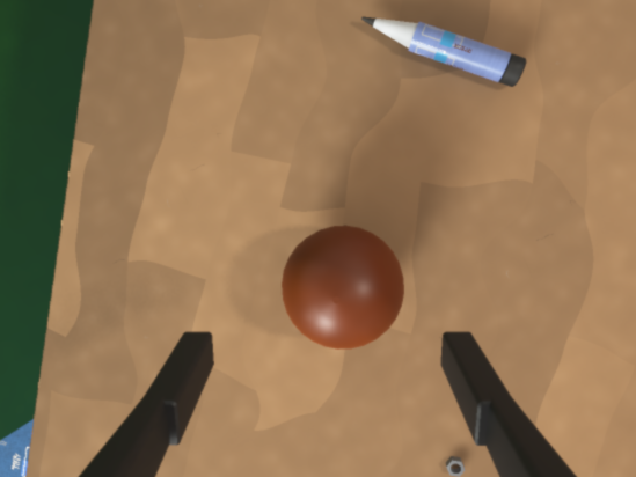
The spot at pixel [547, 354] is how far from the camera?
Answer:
~28.1 cm
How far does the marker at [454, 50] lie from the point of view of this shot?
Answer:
~25.7 cm
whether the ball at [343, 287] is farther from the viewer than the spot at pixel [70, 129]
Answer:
nope
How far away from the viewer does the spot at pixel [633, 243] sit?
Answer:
~26.9 cm
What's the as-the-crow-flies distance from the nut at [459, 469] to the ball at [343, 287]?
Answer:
~15.4 cm
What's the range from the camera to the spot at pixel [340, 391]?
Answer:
~30.2 cm
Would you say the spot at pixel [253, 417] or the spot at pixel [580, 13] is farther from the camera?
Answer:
the spot at pixel [253, 417]
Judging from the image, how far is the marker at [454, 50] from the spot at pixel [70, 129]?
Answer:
~71.2 cm
